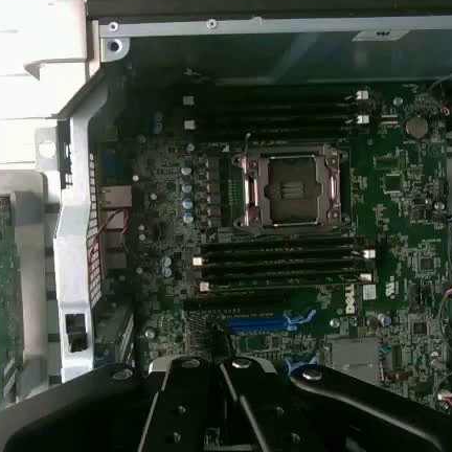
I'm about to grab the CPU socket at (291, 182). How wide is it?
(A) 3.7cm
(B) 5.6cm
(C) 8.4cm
C
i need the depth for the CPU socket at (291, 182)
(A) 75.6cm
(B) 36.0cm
B
